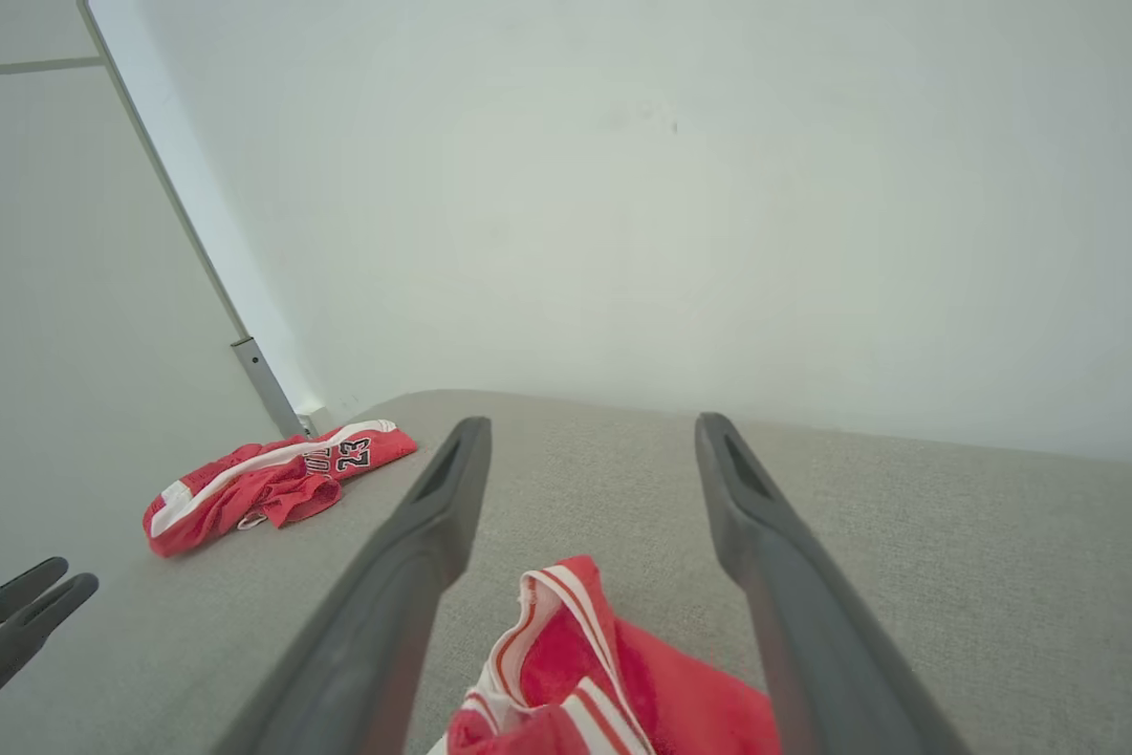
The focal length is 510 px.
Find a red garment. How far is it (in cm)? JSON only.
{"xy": [271, 483], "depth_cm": 44.0}
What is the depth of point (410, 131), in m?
0.670
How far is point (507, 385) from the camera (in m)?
0.805
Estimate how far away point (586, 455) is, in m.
0.435
